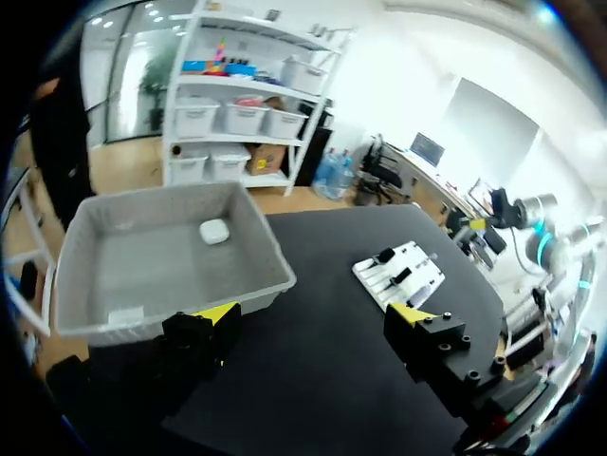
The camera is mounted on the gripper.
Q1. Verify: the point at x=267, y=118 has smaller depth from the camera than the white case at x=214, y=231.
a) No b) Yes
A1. a) No

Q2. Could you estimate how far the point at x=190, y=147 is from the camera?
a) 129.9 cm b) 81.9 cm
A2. a) 129.9 cm

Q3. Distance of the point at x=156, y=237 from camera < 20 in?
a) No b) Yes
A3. b) Yes

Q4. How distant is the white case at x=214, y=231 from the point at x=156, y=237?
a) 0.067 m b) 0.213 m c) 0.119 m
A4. c) 0.119 m

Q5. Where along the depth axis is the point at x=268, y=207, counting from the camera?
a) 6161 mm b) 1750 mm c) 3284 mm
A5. b) 1750 mm

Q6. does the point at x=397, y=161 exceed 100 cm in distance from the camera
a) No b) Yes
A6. b) Yes

